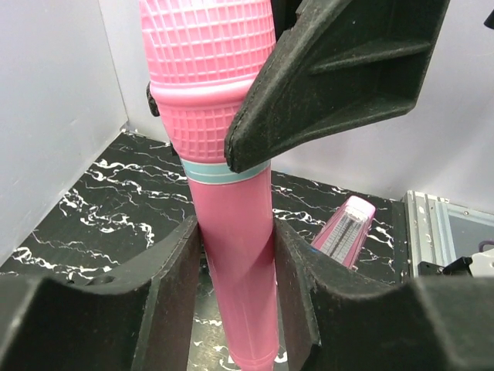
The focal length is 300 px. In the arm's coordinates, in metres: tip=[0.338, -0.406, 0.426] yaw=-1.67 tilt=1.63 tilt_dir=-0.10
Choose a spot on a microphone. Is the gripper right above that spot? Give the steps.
Microphone: pixel (232, 256)
Going straight down, the gripper lands at: (237, 224)
Gap right in the image ~ -0.002 m
Gap up in the image ~ -0.020 m
Image right, in the arm's axes = (cos(yaw), sin(yaw)) = (cos(-1.67), sin(-1.67)) = (-0.099, -0.995)
Image up, in the arm's axes = (-sin(yaw), cos(yaw)) = (0.995, -0.099)
Move = gap right * image right + gap up * image up = -0.002 * (-0.099, -0.995) + (-0.020) * (0.995, -0.099) = (-0.020, 0.004) m
New position = tip + move = (0.338, -0.406) + (-0.020, 0.004) = (0.318, -0.402) m
Distance to move = sqrt((-0.020)**2 + 0.004**2) = 0.02040 m
Lined up (within 0.02 m)? 0.02040 >= 0.02, so no
